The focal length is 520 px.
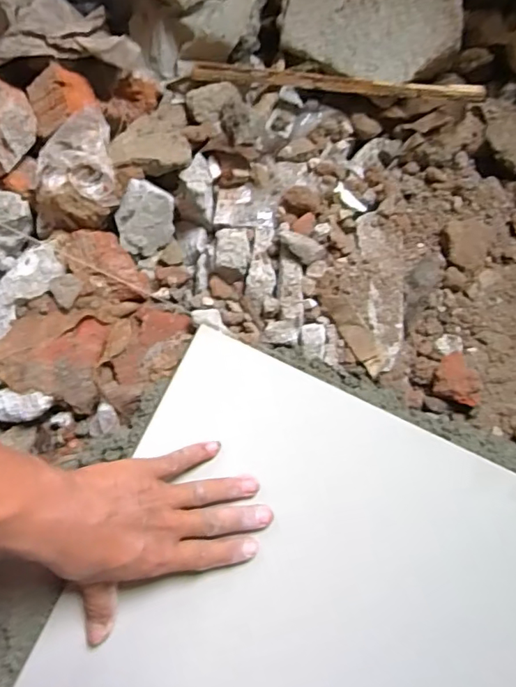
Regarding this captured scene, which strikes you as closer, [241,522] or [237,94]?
[241,522]

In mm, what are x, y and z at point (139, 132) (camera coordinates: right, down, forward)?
(-113, -202, 493)

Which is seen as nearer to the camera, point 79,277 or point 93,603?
point 93,603

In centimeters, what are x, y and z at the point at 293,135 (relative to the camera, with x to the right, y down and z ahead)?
(3.5, -20.4, 50.6)

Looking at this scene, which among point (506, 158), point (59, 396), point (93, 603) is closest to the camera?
point (93, 603)

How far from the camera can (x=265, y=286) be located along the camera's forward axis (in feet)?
1.526

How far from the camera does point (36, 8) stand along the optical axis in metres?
0.504

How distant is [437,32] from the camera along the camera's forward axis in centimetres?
46.6

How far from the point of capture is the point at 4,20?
0.487m

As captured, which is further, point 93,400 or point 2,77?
point 2,77

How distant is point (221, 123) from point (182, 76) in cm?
6.9

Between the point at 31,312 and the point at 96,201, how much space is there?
0.116 meters

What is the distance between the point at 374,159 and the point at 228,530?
373 millimetres

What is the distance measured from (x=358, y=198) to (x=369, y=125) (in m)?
0.077

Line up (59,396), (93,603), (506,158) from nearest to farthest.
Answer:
(93,603)
(59,396)
(506,158)

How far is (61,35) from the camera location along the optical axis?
487mm

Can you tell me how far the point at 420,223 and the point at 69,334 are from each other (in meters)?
0.338

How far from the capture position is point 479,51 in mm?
515

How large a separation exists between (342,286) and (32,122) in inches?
12.97

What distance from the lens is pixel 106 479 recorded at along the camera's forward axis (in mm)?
353

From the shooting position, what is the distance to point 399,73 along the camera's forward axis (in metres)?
0.486

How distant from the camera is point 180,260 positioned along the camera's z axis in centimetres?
52.1

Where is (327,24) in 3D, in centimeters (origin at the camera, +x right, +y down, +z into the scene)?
(6.6, -30.3, 49.1)
